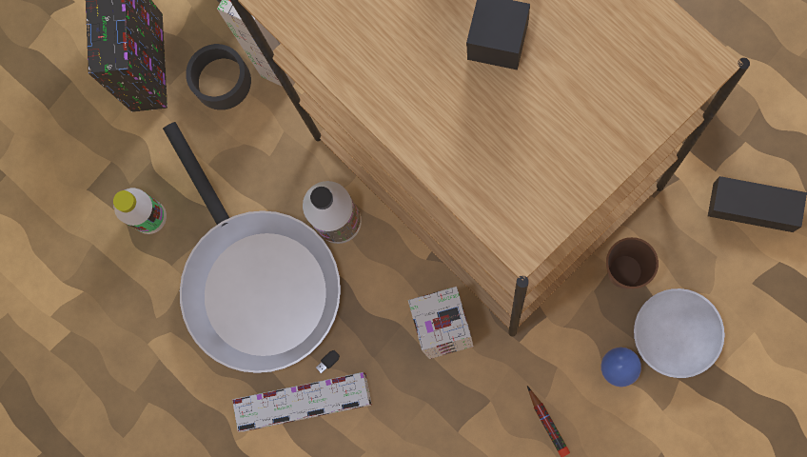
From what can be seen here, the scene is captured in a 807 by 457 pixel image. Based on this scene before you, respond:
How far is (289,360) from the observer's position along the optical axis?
5.512 feet

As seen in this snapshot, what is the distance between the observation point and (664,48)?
1.148m

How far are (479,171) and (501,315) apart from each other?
0.585 metres

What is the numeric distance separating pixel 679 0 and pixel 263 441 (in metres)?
0.921

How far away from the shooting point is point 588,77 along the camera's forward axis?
114.9 centimetres

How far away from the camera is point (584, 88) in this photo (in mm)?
1147

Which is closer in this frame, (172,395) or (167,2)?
(172,395)

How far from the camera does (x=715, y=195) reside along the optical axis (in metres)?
1.671

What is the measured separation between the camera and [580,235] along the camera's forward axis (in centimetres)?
131.6

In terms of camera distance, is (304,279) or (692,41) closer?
(692,41)

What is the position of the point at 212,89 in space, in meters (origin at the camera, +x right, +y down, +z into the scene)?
(-0.299, -0.217, 1.799)

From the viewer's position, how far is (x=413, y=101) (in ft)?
3.801

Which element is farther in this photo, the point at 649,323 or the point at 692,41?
the point at 649,323

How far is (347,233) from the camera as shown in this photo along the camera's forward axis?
5.553 feet

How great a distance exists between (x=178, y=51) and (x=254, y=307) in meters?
0.427

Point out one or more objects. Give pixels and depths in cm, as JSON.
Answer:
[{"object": "bottle", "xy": [332, 211], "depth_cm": 159.3}]

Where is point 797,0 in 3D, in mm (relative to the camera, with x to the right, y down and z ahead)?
(602, -348, 1752)

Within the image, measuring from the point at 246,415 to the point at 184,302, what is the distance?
0.631 feet
